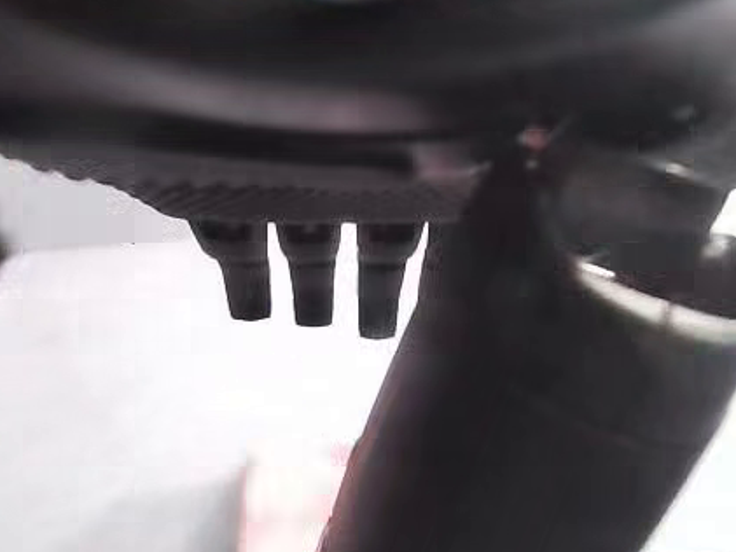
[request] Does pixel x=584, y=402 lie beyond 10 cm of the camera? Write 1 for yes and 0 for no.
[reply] 0
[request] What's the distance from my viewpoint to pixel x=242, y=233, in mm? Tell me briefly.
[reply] The camera is separated from pixel x=242, y=233 by 141 mm.
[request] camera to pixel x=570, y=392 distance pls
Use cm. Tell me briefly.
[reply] From where the picture was taken, pixel x=570, y=392 is about 4.9 cm away.
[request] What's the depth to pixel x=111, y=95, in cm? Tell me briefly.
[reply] Pixel x=111, y=95 lies at roughly 4.9 cm from the camera.
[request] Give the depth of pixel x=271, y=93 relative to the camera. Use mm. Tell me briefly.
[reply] Relative to the camera, pixel x=271, y=93 sits at a depth of 48 mm.
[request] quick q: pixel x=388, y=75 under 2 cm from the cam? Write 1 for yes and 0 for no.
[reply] 0
